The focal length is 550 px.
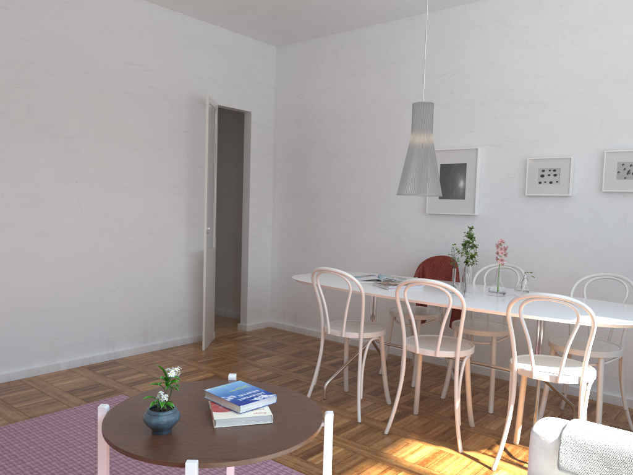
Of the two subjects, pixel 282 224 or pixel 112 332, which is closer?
pixel 112 332

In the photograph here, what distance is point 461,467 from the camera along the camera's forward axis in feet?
9.02

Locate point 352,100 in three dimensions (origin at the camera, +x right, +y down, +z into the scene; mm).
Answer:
(328, -1350, 5050)

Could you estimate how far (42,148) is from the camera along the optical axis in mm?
3912

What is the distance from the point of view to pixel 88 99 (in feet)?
13.6

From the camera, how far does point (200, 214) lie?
5.03 metres

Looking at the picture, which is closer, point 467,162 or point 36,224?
point 36,224

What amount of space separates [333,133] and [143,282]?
2.20 metres

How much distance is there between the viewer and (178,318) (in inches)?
194

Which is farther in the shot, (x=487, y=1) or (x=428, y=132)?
(x=487, y=1)

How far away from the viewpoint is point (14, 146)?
3770 millimetres

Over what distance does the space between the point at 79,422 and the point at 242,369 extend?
1376 mm

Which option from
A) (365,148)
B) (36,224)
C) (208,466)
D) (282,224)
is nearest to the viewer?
(208,466)

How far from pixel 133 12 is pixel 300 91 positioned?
1717mm

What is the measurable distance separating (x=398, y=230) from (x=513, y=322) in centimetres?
141

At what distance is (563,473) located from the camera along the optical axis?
168 cm

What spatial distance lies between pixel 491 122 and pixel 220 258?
11.2 feet

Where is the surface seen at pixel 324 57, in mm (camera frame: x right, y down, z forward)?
(80, -1812, 5234)

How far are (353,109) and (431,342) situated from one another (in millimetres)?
2611

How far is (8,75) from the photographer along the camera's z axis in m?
3.71

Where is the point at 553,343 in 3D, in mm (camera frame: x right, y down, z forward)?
(1401, 570, 3240)

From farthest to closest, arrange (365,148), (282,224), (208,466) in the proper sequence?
(282,224)
(365,148)
(208,466)

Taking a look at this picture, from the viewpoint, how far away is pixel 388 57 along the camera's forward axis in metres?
4.79
